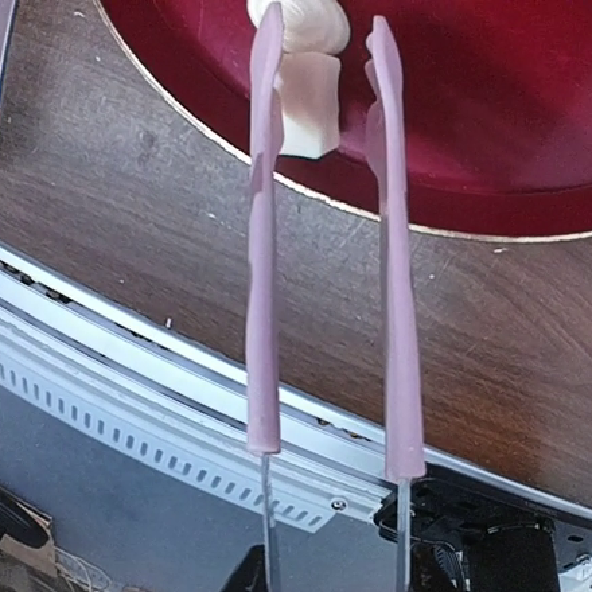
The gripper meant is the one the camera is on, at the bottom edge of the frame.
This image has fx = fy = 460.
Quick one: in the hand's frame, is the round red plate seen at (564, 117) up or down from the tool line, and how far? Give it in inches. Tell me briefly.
Move the gripper 3.9 inches up.
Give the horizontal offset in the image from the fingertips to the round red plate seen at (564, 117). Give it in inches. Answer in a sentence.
With respect to the gripper tips, the lateral displacement of the round red plate seen at (564, 117) is 3.5 inches right.
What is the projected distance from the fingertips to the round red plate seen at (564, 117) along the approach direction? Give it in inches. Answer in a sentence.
The axial distance from the jaws to the round red plate seen at (564, 117) is 4.1 inches.
